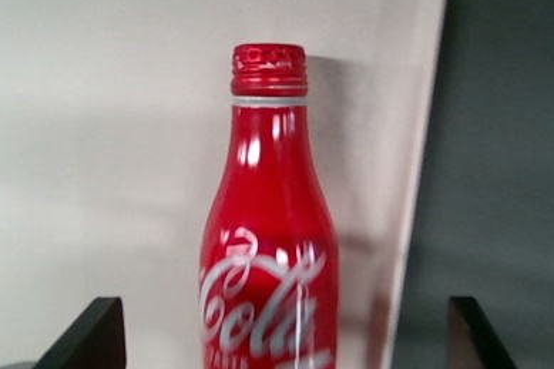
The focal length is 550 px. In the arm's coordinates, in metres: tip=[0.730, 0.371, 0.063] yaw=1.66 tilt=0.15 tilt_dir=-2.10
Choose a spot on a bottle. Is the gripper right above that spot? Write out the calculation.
Bottle: at (271, 260)
Going straight down, the gripper lands at: (297, 272)
Offset right in the image ≈ -0.009 m
Offset up in the image ≈ 0.005 m
Image right, in the arm's axes = (cos(yaw), sin(yaw)) = (cos(1.66), sin(1.66)) = (-0.089, 0.996)
Image up, in the arm's axes = (-sin(yaw), cos(yaw)) = (-0.996, -0.089)
Move = offset right * image right + offset up * image up = -0.009 * (-0.089, 0.996) + 0.005 * (-0.996, -0.089) = (-0.004, -0.009) m
New position = tip + move = (0.730, 0.371) + (-0.004, -0.009) = (0.726, 0.362) m
Distance to move = sqrt((-0.004)^2 + (-0.009)^2) = 0.010 m
Lined up (within 0.02 m)? 0.010 < 0.02, so yes
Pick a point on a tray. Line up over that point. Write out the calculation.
Tray: at (37, 61)
Going straight down, the gripper lands at: (297, 272)
Offset right in the image ≈ -0.129 m
Offset up in the image ≈ 0.079 m
Image right, in the arm's axes = (cos(yaw), sin(yaw)) = (cos(1.66), sin(1.66)) = (-0.089, 0.996)
Image up, in the arm's axes = (-sin(yaw), cos(yaw)) = (-0.996, -0.089)
Move = offset right * image right + offset up * image up = -0.129 * (-0.089, 0.996) + 0.079 * (-0.996, -0.089) = (-0.067, -0.136) m
New position = tip + move = (0.730, 0.371) + (-0.067, -0.136) = (0.663, 0.235) m
Distance to move = sqrt((-0.067)^2 + (-0.136)^2) = 0.152 m
Already lined up (within 0.02 m)? 0.152 >= 0.02, so no
